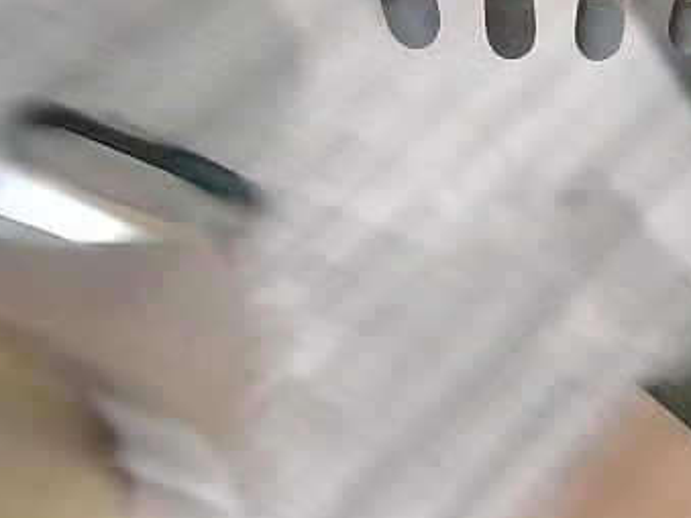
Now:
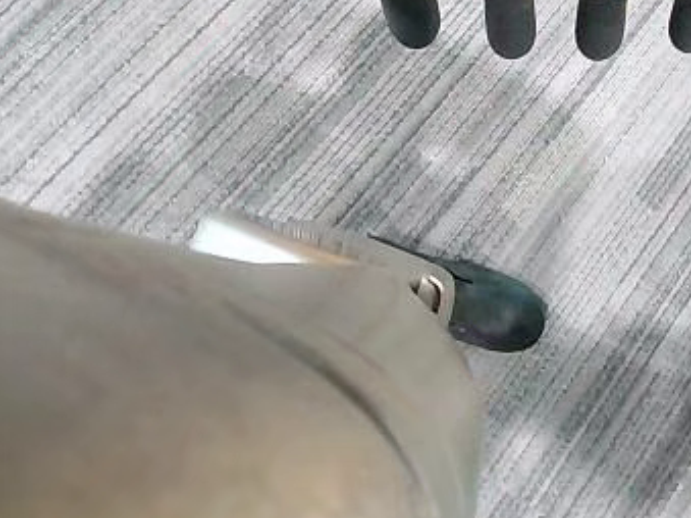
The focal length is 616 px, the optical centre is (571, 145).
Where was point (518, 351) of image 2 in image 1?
hidden
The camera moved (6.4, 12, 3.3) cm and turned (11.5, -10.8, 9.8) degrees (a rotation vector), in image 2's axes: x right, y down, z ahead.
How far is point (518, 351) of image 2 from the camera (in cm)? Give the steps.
Match in image 1: hidden, so can't triangulate
Depth by eye ≈ 54.0 cm
